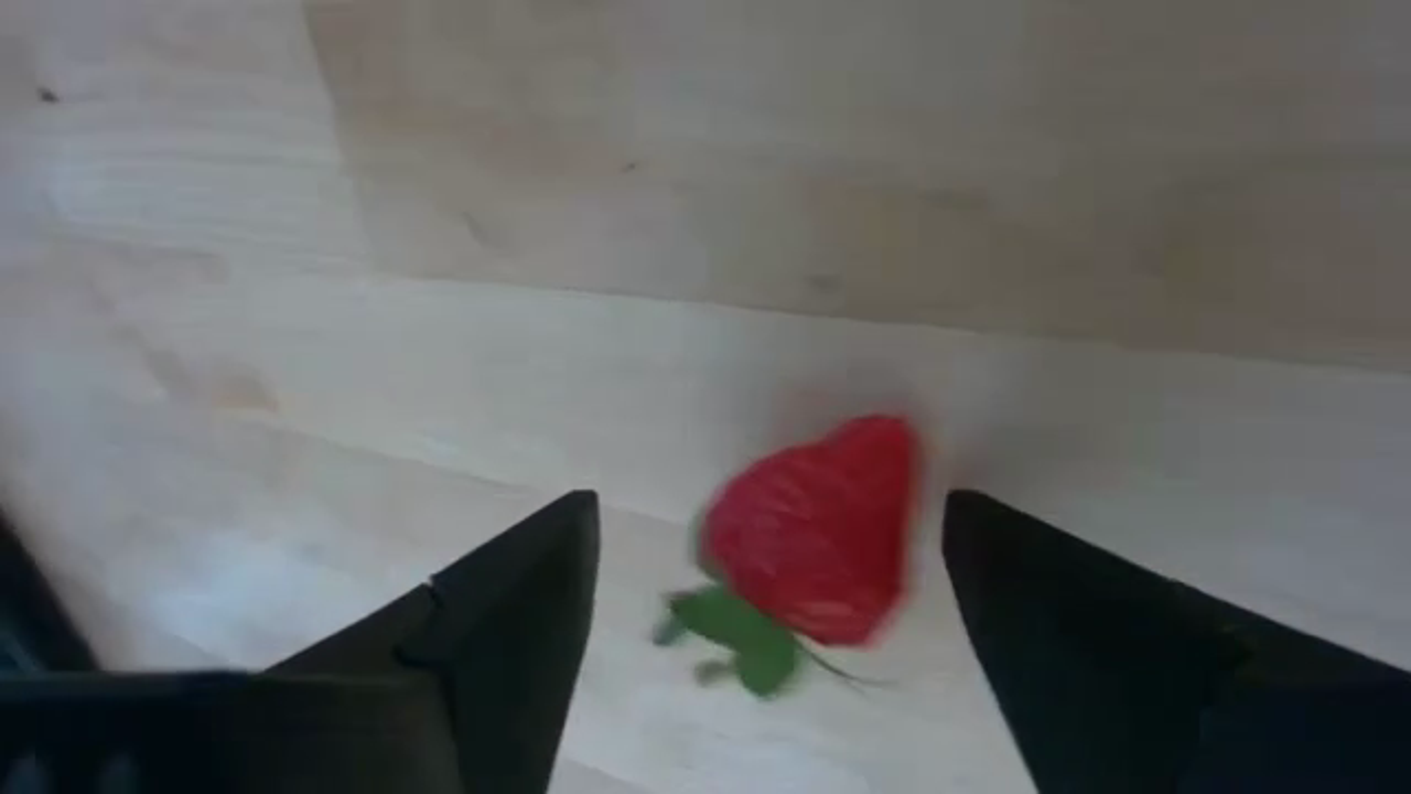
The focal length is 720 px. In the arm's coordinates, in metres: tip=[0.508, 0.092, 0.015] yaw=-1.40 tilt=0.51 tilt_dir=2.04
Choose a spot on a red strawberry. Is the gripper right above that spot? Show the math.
Red strawberry: pixel (805, 517)
Going straight down, the gripper lands at: (777, 528)
Error right in the picture: about 0.007 m
Error up in the picture: about 0.010 m
Picture right, in the arm's axes = (cos(yaw), sin(yaw)) = (cos(-1.40), sin(-1.40)) = (0.170, -0.985)
Picture up, in the arm's axes = (-sin(yaw), cos(yaw)) = (0.985, 0.170)
Move = error right * picture right + error up * picture up = 0.007 * (0.170, -0.985) + 0.010 * (0.985, 0.170) = (0.011, -0.005) m
Target = tip + move = (0.508, 0.092) + (0.011, -0.005) = (0.519, 0.087) m
Distance to move = sqrt(0.011^2 + (-0.005)^2) = 0.012 m
Lined up (within 0.02 m)? 0.012 < 0.02, so yes
